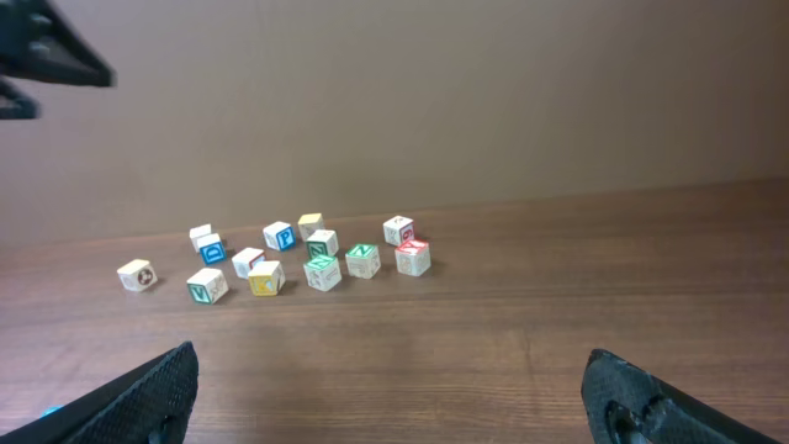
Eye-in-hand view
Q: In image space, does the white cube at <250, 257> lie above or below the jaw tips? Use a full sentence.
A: In the photo, the white cube at <250, 257> is above the jaw tips.
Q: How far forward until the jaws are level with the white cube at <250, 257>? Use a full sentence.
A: Moving straight along its axis, the tool tip reaches the level of the white cube at <250, 257> after 14.4 inches.
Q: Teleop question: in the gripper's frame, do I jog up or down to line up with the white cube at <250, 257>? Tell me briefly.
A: Move the gripper down.
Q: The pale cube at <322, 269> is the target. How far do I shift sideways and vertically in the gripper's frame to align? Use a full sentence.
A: The gripper should go 3.2 inches to the left and 6.6 inches down.
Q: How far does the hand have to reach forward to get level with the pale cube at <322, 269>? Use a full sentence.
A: Measured along the approach axis, the fingertips are short of the pale cube at <322, 269> by 12.6 inches.
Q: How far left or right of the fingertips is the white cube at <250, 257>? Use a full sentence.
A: The left/right gap between the gripper fingers and the white cube at <250, 257> measures 7.0 inches to the left.
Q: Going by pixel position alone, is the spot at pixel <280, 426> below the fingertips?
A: Yes.
